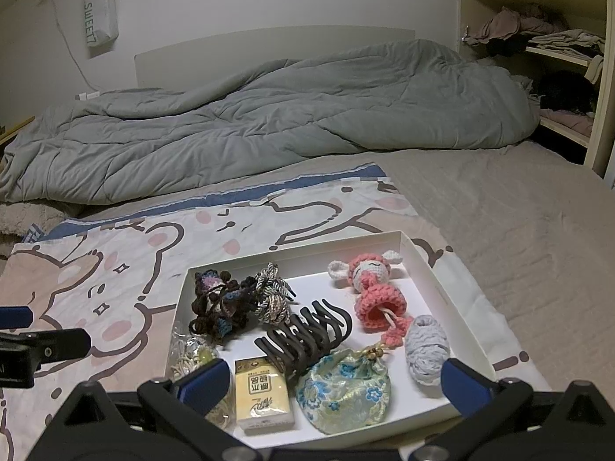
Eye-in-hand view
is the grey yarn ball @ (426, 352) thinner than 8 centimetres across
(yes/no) yes
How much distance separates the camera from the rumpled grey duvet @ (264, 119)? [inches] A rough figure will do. 32 inches
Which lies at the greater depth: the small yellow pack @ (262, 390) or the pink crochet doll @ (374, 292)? the pink crochet doll
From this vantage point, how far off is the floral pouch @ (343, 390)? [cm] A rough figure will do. 30 centimetres
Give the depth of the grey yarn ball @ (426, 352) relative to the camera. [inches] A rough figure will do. 12 inches
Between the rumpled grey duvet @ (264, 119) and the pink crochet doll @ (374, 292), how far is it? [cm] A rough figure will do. 68 centimetres
